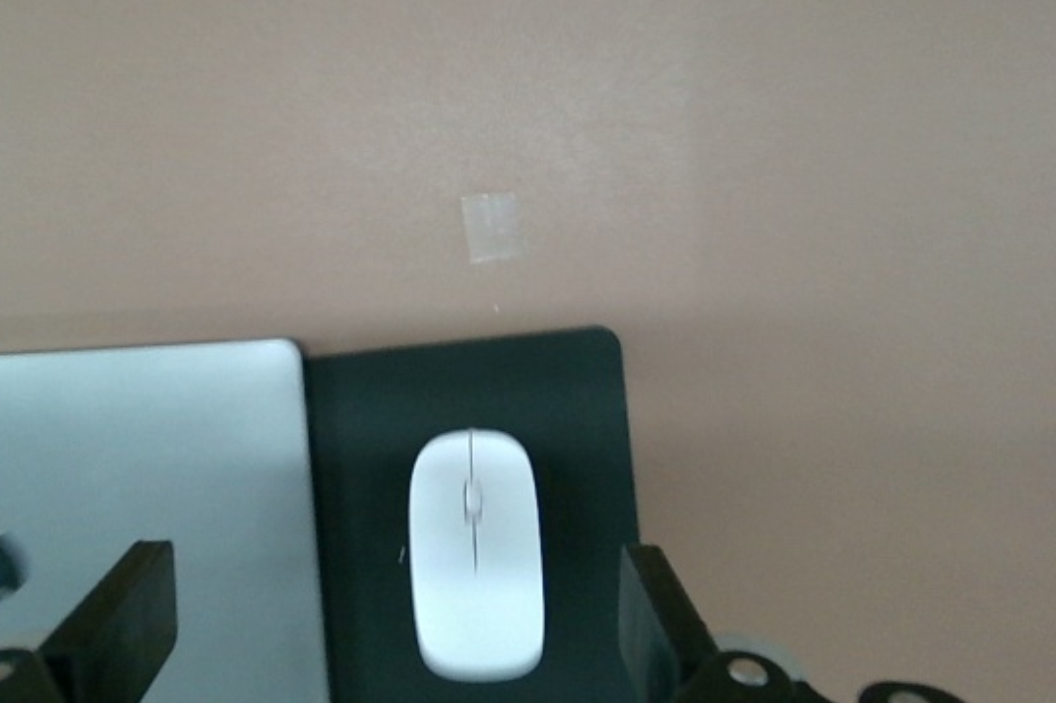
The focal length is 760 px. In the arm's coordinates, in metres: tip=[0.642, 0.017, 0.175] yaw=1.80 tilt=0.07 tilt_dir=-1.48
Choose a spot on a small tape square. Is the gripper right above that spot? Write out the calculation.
Small tape square: at (490, 227)
Spot straight below the gripper: (452, 379)
Gap right in the image ≈ 0.018 m
Gap up in the image ≈ 0.070 m
Image right, in the arm's axes = (cos(yaw), sin(yaw)) = (cos(1.80), sin(1.80)) = (-0.227, 0.974)
Image up, in the arm's axes = (-sin(yaw), cos(yaw)) = (-0.974, -0.227)
Move = gap right × image right + gap up × image up = 0.018 × (-0.227, 0.974) + 0.070 × (-0.974, -0.227) = (-0.072, 0.002) m
New position = tip + move = (0.642, 0.017) + (-0.072, 0.002) = (0.570, 0.019) m
Length of the move = √((-0.072)² + 0.002²) = 0.072 m
Lined up (within 0.02 m)? 0.072 ≥ 0.02, so no
